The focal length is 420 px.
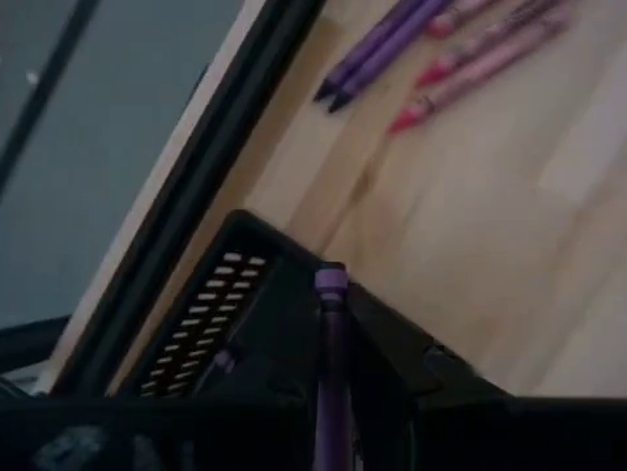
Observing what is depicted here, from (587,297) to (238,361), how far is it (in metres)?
0.164

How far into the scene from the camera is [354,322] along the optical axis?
8.8cm

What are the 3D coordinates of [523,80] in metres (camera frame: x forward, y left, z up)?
(0.195, -0.095, 0.070)

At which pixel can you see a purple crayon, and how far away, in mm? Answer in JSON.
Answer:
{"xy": [332, 343], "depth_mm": 90}

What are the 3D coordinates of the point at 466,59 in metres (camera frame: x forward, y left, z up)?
(0.200, -0.072, 0.082)

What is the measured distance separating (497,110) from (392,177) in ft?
0.182

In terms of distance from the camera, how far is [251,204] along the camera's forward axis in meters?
0.219

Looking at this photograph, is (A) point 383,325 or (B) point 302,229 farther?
(B) point 302,229

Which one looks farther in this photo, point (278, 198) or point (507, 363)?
point (278, 198)

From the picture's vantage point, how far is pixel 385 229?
20.4 cm

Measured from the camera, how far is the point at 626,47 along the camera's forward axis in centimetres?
18.7

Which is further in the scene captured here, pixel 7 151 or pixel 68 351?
pixel 7 151

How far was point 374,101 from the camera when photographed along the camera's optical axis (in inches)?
8.19

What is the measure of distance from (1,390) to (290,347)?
0.224 metres

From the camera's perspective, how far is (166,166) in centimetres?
21.0

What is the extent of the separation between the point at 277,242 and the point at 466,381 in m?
0.146

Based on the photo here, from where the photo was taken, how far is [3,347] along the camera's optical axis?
0.811ft

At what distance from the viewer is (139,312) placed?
218 mm
